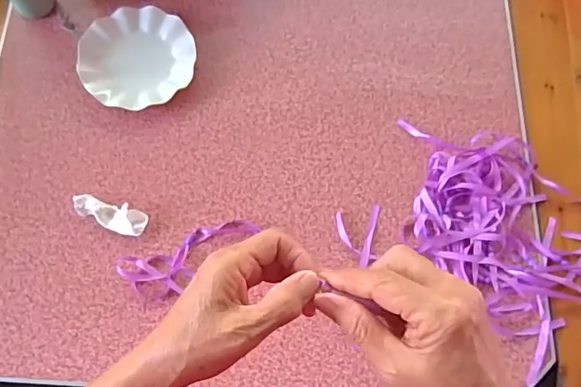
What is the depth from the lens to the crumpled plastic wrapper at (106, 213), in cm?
69.6
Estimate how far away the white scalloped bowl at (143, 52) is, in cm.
76.4
